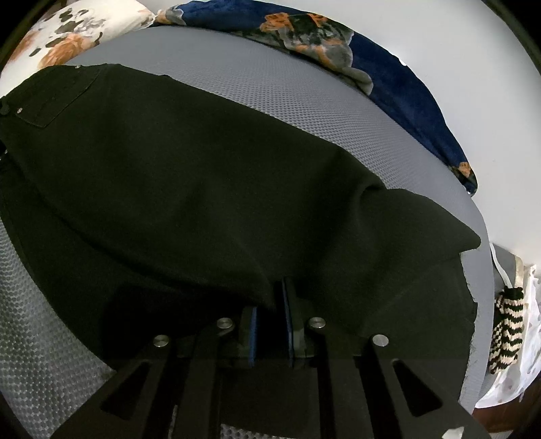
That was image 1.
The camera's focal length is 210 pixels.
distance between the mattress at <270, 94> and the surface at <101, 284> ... 25.8 centimetres
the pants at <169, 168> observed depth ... 12.4 centimetres
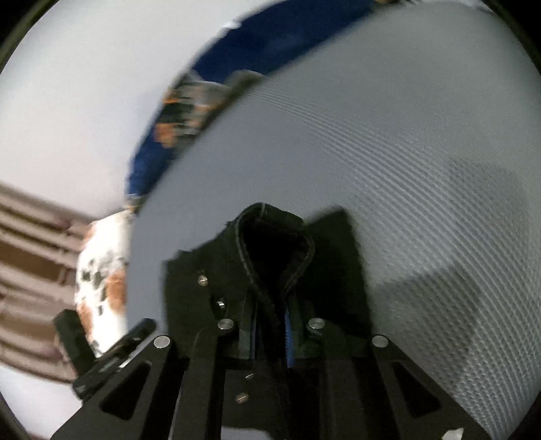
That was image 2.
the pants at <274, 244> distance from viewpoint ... 10.8 centimetres
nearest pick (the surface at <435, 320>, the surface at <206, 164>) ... The surface at <435, 320>
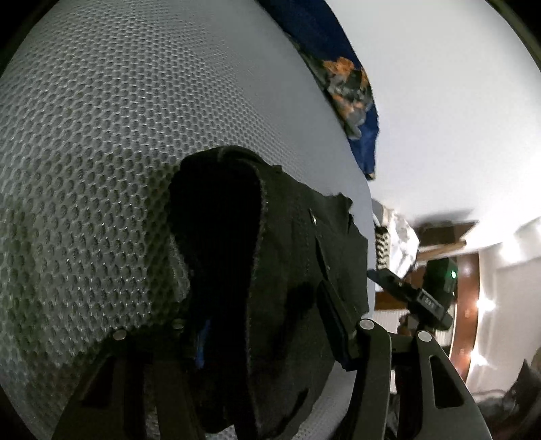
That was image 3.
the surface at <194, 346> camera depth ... 6.3 centimetres
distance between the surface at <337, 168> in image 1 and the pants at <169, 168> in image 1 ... 12.9 centimetres
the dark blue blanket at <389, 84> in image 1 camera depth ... 28.5 centimetres
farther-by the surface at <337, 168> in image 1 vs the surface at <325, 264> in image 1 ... 3.6 centimetres
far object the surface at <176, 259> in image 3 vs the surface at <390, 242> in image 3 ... The surface at <390, 242> in image 3
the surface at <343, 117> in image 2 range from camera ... 17.2 centimetres
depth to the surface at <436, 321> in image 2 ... 8.7 centimetres
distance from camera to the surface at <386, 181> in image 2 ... 13.3 centimetres
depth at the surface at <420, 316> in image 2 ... 9.5 centimetres
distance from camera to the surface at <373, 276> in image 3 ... 33.7 centimetres
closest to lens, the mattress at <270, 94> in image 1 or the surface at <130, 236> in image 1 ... The surface at <130, 236> in image 1
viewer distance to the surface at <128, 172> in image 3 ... 7.2 centimetres
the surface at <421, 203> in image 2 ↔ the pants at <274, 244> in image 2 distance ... 10.2 centimetres
